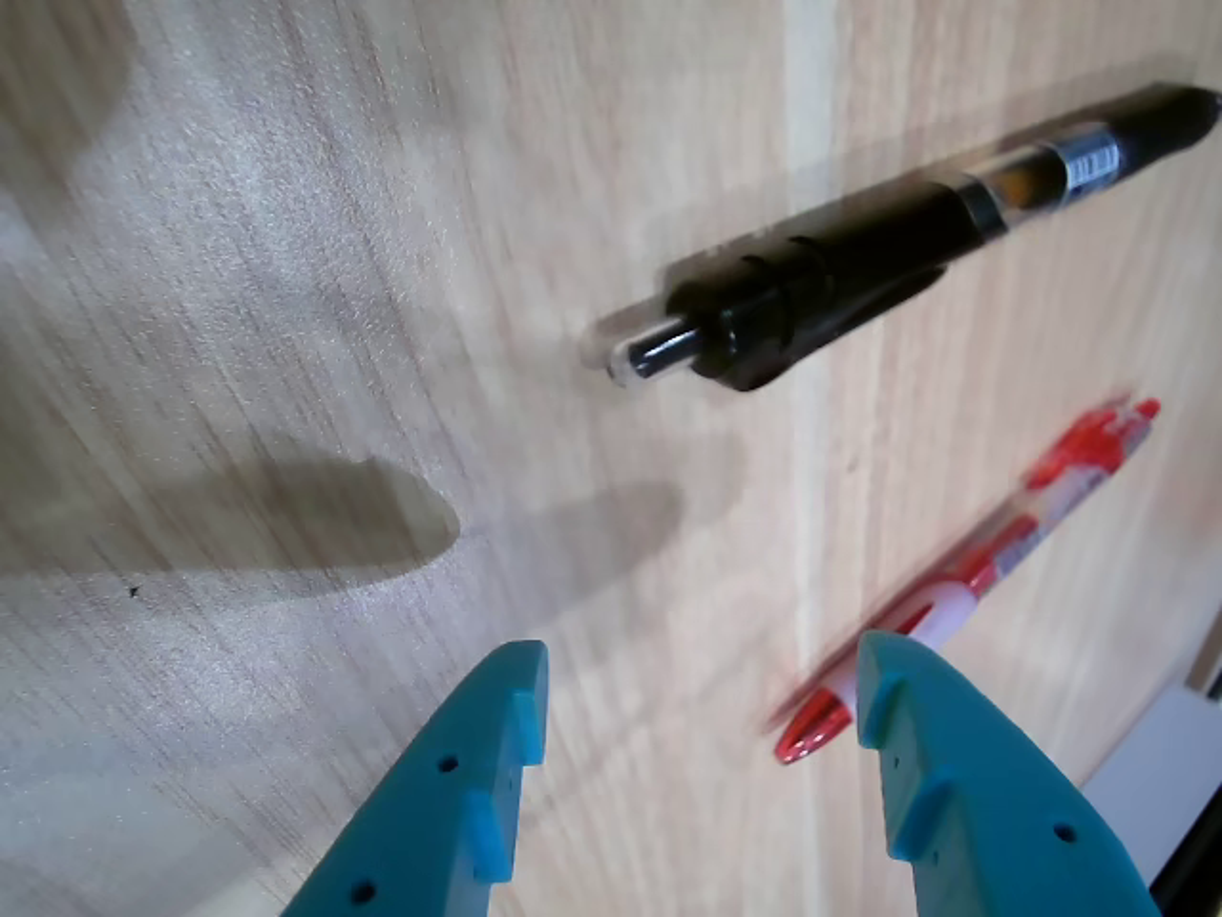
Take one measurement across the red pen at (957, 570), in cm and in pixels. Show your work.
Real size ≈ 1.9 cm
Opposite edges: (942, 554), (982, 595)
Size in pixels = √((982 − 942)² + (595 − 554)²) = 57 px
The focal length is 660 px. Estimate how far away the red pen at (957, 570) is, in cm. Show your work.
Depth = focal length × real size / size in pixels = 660 × 1.9 / 57 = 22.0 cm
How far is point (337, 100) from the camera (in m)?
0.09
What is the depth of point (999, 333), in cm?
18.9
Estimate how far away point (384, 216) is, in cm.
9.6
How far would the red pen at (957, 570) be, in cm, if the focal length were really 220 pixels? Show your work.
Depth = focal length × real size / size in pixels = 220 × 1.9 / 57 = 7.3 cm
